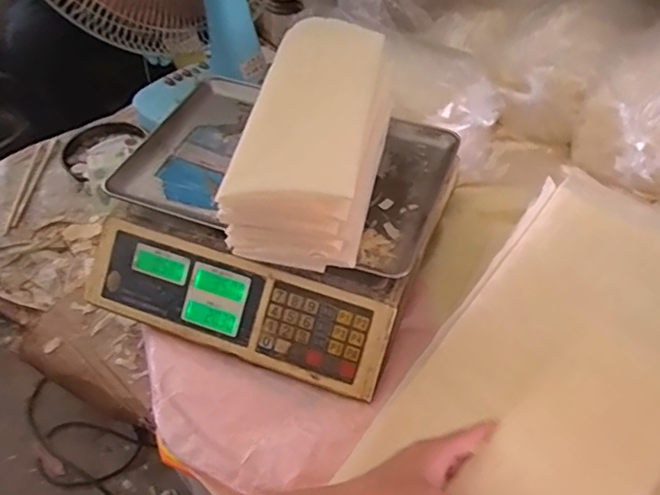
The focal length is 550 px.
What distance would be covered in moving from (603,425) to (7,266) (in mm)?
781

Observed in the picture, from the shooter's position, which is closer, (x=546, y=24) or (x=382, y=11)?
(x=546, y=24)

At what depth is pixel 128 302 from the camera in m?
0.613

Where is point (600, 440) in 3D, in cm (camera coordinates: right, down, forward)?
(20.7, 14.7, 39.4)

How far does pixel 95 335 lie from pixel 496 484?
51.4 cm

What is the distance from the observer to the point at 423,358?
516mm

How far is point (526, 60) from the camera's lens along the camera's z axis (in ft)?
2.476

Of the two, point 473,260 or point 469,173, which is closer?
point 473,260

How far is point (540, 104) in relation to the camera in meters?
0.755

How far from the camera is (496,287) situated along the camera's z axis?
565mm

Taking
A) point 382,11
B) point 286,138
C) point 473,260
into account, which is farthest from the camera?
point 382,11

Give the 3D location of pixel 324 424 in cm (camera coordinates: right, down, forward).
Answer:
(-0.6, 17.4, 52.4)

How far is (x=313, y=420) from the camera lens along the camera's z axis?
1.727ft

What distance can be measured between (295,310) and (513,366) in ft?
0.720

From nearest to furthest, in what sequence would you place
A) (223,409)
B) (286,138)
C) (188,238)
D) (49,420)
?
1. (286,138)
2. (223,409)
3. (188,238)
4. (49,420)

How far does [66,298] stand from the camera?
0.738 meters

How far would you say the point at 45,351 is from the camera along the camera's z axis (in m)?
0.689

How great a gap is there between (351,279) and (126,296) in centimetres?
25.3

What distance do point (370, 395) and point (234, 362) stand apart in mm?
146

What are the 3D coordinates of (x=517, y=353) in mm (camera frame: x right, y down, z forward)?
(171, 97, 481)

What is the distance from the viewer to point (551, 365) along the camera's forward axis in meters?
0.458

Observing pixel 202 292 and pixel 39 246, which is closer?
pixel 202 292

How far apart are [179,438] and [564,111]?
633 mm
